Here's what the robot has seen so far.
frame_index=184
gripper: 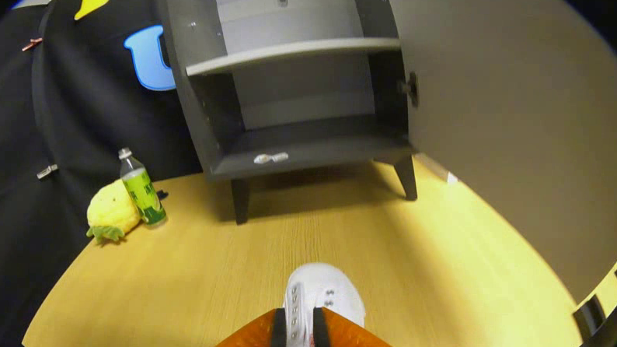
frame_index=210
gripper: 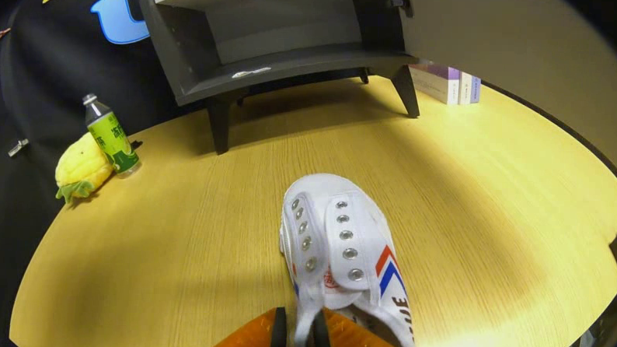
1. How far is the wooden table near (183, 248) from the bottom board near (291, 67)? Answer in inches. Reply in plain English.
The wooden table near (183, 248) and the bottom board near (291, 67) sit about 11.4 inches from each other.
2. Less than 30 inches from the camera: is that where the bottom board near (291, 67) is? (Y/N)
Y.
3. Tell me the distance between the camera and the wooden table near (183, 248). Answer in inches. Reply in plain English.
Along the camera's viewing axis, the wooden table near (183, 248) is 9.4 inches out.
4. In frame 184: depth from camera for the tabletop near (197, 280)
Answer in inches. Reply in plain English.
Along the camera's viewing axis, the tabletop near (197, 280) is 12.7 inches out.
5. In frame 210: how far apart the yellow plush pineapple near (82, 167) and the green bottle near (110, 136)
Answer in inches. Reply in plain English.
distance from the yellow plush pineapple near (82, 167) to the green bottle near (110, 136) is roughly 3.9 inches
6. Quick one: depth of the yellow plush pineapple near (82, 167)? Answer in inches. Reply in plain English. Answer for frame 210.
The camera sees the yellow plush pineapple near (82, 167) at a depth of 13.6 inches.
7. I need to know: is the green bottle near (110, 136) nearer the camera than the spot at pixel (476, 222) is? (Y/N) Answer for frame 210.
N.
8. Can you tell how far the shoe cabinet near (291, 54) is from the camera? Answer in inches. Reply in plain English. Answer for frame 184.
The distance from the camera to the shoe cabinet near (291, 54) is 13.6 inches.
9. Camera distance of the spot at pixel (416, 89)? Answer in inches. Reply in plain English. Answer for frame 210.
The spot at pixel (416, 89) has a depth from the camera of 20.5 inches.
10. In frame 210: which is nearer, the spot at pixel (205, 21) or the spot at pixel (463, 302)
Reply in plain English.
Of the spot at pixel (205, 21) and the spot at pixel (463, 302), the camera is closer to the spot at pixel (463, 302).
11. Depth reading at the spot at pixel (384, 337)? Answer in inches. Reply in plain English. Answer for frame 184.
The spot at pixel (384, 337) lies at roughly 8.4 inches from the camera.
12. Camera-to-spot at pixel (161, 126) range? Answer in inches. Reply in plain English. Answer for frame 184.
Seen from the camera, the spot at pixel (161, 126) lies at a depth of 25.5 inches.
